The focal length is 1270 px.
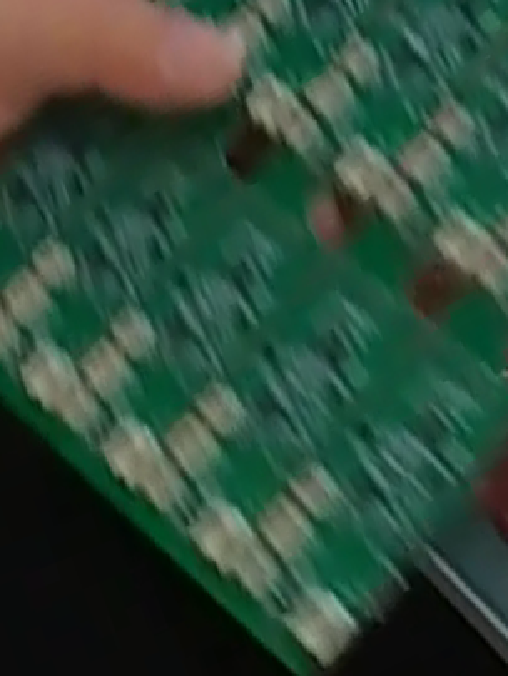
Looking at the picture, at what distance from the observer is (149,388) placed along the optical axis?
250 millimetres

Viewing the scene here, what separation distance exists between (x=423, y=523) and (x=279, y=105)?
86 millimetres

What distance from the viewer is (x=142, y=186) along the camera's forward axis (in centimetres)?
26.1

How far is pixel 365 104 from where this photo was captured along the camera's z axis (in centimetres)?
25.0

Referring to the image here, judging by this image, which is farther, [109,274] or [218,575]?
[109,274]

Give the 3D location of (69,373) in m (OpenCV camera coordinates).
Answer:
(-0.037, 0.007, 0.253)

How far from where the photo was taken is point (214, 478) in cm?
24.0

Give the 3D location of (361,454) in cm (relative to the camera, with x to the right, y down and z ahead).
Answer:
(2.0, 2.2, 23.7)

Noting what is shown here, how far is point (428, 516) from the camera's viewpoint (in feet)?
0.762

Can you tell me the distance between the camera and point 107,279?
0.261m

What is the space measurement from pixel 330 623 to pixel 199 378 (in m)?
0.053

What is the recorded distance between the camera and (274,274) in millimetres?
248

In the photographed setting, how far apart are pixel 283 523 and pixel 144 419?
0.035 metres

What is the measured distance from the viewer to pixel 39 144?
0.268 metres

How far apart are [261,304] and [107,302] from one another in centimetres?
3.3

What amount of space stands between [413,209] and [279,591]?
0.076 meters

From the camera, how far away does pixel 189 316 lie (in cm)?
25.2

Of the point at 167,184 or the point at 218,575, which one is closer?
the point at 218,575

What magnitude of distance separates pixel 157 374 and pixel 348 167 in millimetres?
55

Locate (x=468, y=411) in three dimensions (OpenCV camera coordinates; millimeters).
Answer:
(39, 13, 232)
